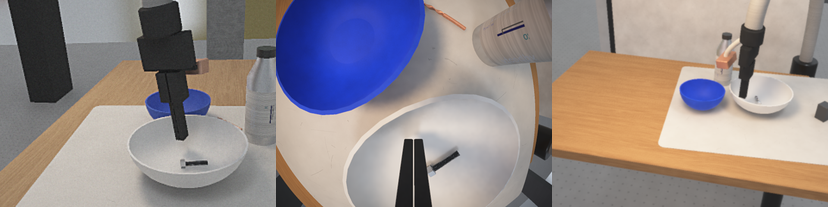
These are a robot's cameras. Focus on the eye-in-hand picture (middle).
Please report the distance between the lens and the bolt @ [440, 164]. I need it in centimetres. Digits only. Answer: 12.5
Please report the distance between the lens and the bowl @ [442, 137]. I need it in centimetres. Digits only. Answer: 12.8
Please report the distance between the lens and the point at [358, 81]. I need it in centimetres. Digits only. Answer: 9.8
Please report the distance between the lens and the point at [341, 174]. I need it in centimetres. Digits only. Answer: 12.5
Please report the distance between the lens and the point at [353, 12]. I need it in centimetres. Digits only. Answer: 9.4
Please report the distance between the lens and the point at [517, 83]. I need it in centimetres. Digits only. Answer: 13.8
